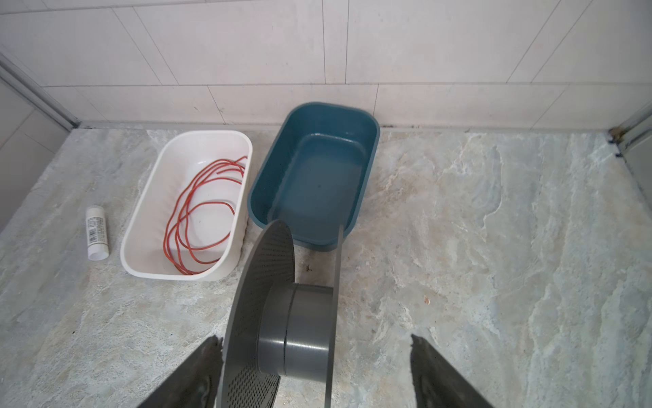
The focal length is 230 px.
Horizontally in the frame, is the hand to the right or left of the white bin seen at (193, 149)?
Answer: right
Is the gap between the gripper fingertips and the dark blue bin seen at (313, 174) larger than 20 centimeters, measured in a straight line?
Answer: Yes
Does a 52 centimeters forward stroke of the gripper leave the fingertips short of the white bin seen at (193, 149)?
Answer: No
